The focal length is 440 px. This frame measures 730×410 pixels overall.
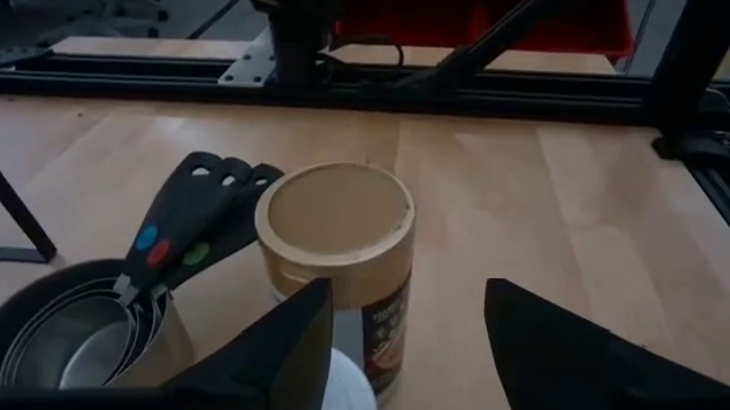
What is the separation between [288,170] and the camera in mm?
377

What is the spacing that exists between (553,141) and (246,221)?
0.305 metres

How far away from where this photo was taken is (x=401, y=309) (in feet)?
0.575

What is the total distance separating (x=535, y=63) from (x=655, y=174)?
22.9 cm

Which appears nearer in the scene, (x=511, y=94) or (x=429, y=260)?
(x=429, y=260)

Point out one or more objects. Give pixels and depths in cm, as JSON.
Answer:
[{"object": "tan-lidded jar", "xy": [335, 239], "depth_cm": 17.7}]

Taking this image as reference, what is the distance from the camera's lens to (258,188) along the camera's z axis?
23.6 centimetres

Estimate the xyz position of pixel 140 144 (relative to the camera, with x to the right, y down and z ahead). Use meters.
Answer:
(-0.211, -0.057, 0.413)

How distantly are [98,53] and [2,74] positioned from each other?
118mm

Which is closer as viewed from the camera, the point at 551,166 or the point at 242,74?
the point at 551,166

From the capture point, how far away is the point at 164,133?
0.428 m

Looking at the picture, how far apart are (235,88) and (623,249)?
1.264ft

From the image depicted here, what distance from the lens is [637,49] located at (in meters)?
1.782

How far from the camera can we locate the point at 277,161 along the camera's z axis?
387mm

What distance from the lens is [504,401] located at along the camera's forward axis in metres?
0.215

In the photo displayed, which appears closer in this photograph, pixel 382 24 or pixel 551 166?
pixel 551 166

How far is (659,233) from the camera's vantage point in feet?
1.015

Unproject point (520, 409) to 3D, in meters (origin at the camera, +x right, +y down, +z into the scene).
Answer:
(0.031, 0.041, 0.084)
